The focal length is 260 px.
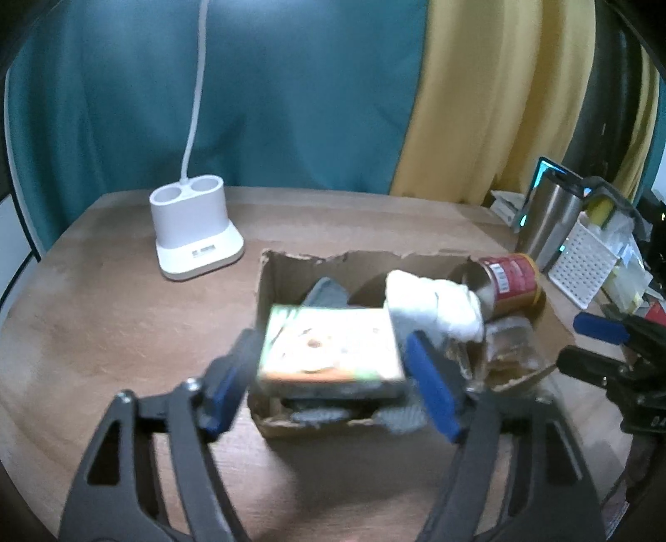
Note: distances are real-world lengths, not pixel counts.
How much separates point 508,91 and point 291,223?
46.1 centimetres

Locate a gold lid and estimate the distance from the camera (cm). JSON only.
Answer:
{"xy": [537, 281], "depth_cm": 17.4}

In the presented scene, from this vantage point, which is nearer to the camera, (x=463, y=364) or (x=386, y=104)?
(x=463, y=364)

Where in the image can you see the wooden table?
[104, 313]

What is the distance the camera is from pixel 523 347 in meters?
0.163

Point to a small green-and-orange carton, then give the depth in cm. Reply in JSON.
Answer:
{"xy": [328, 350], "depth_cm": 10.0}

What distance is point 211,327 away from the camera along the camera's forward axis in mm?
202

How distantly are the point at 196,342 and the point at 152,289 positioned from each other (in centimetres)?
8.9

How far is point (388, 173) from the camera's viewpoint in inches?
16.84

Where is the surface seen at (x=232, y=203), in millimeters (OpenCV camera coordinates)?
(-156, -104, 370)

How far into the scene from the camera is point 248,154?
37.5 cm

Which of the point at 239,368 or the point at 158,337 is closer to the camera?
the point at 239,368

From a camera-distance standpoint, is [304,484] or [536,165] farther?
[536,165]

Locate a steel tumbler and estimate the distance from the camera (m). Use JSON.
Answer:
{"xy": [545, 220], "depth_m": 0.290}

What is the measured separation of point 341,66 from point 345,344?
0.370m

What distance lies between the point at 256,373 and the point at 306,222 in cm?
28.0

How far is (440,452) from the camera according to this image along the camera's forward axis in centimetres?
13.9

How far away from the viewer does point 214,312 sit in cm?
21.4

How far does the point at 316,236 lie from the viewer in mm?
326

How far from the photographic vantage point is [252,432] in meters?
0.142

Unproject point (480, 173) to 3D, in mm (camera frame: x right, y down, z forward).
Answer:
(301, -197, 435)

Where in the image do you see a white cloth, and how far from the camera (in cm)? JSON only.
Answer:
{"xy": [433, 308], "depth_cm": 16.8}
